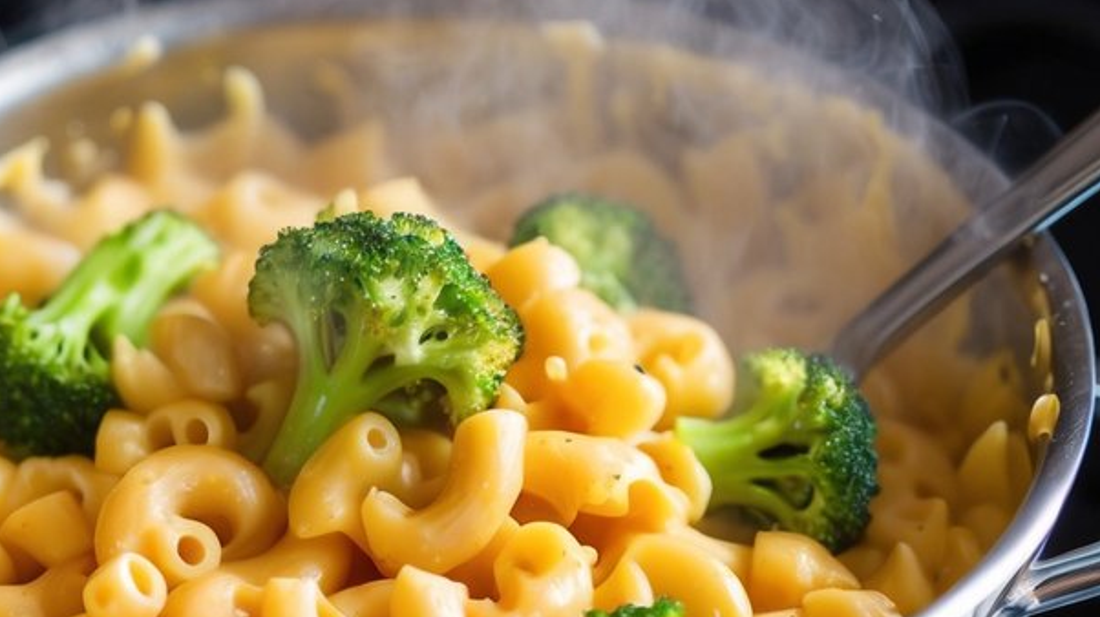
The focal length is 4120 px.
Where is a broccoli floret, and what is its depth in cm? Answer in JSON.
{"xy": [380, 327], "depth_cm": 69.4}
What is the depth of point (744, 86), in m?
0.789
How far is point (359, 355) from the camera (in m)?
0.702
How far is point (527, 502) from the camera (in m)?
0.713
